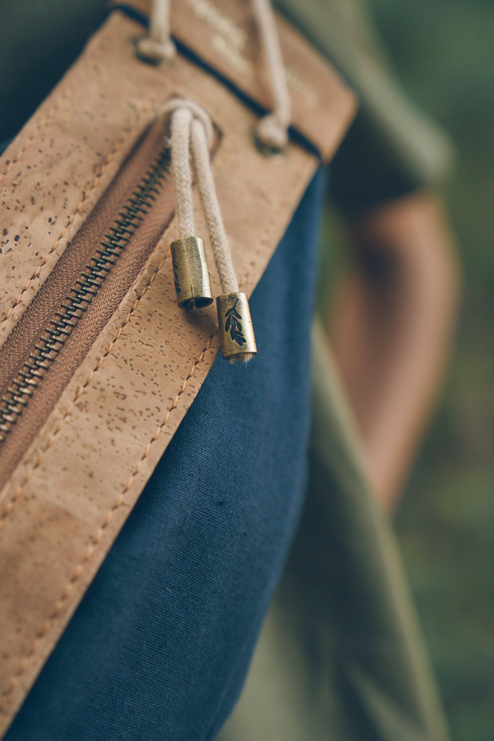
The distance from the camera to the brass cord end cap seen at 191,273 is 12.6 cm.
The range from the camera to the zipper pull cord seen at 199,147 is 13.7 cm.
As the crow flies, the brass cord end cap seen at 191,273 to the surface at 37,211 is 3.8 cm.
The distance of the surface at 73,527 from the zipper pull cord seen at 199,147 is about 9.1 cm.
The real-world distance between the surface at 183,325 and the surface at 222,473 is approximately 3.6 cm.
